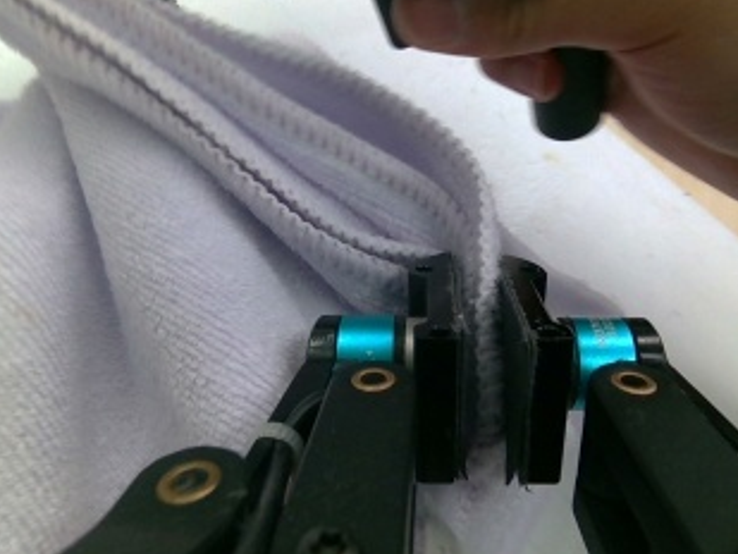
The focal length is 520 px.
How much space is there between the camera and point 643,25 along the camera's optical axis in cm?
9.6

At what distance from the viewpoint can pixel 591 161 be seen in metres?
0.271

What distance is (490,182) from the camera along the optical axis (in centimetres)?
23.2

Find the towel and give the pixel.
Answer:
(94, 347)

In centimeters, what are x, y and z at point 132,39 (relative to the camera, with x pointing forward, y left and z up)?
(14.8, 6.4, 6.5)

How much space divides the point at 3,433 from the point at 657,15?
16.5 centimetres

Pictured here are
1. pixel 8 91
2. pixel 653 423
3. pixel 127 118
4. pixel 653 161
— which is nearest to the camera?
pixel 653 423

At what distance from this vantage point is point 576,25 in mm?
100

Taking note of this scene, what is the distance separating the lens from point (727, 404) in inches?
7.95

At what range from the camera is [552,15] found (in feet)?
0.328

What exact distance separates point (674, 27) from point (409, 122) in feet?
0.226

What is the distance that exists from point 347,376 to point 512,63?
0.103m

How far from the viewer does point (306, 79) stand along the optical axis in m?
0.154

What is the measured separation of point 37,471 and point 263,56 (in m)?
0.122

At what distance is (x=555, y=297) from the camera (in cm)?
20.5

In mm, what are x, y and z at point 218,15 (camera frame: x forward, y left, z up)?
(233, 65, 114)

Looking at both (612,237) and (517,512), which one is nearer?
(517,512)

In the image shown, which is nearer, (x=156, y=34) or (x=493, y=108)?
(x=156, y=34)
